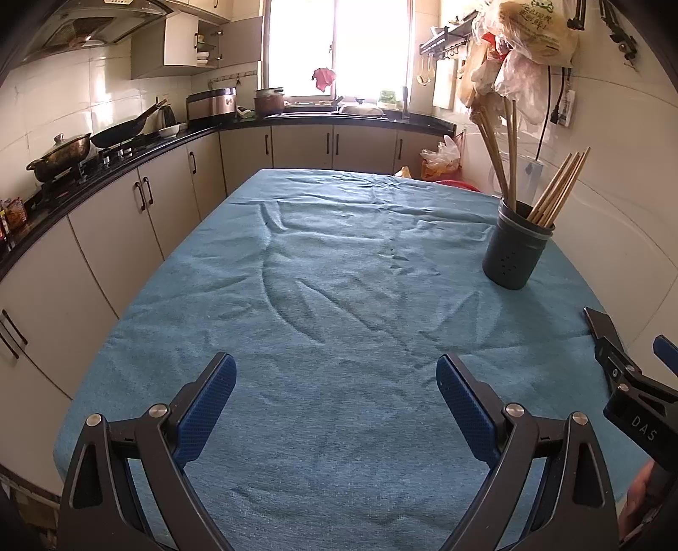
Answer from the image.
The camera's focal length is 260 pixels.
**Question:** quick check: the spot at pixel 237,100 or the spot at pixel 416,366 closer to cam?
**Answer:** The spot at pixel 416,366.

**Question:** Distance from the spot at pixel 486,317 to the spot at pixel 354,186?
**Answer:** Roughly 38.2 centimetres.

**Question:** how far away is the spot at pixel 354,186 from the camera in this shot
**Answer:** Roughly 52.1 centimetres.

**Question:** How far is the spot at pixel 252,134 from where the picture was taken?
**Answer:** Roughly 132.6 centimetres.

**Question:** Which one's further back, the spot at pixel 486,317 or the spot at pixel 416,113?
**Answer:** The spot at pixel 416,113.

